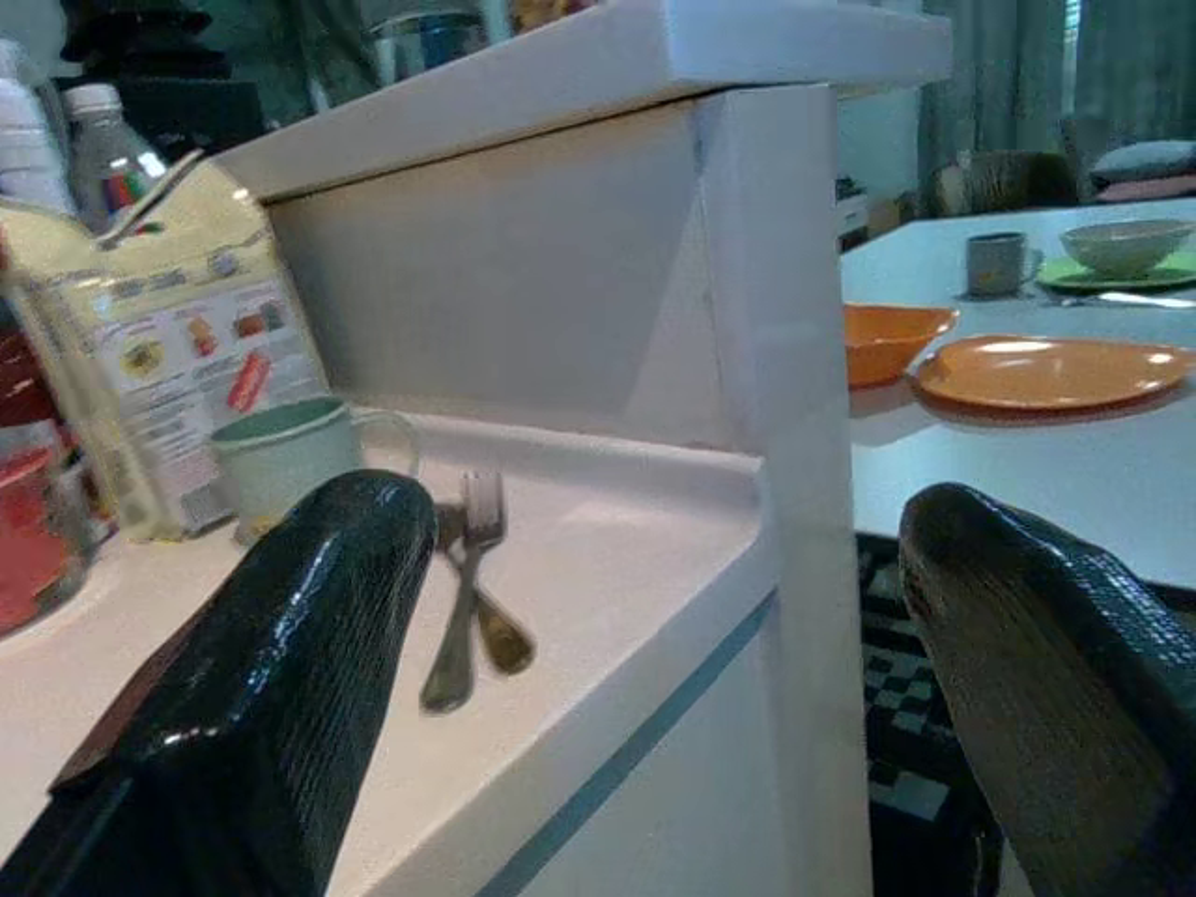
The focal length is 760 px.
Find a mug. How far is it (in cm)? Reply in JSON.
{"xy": [998, 270], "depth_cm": 102.7}
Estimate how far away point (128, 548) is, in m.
0.497
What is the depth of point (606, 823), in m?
0.316
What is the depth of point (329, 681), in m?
0.070
